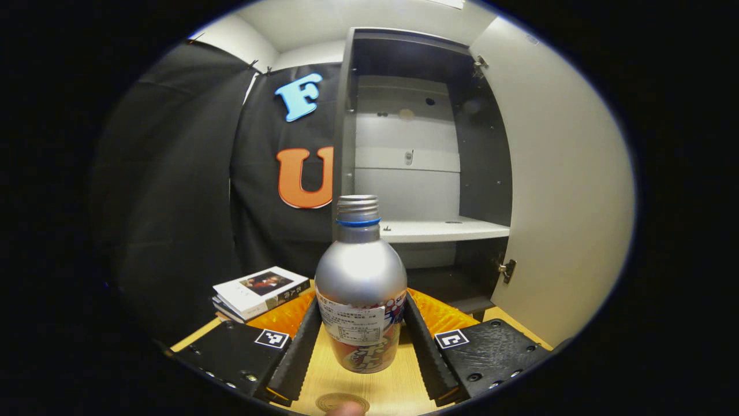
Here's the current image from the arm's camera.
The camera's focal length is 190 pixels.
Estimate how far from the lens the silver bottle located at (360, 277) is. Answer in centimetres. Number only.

9.3

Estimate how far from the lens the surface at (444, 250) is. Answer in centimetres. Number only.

54.1

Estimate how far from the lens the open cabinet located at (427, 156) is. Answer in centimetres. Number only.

53.1

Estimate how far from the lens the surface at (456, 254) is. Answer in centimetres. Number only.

53.4

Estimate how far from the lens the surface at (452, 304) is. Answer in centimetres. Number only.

32.3

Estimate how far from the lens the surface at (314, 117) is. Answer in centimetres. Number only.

72.7

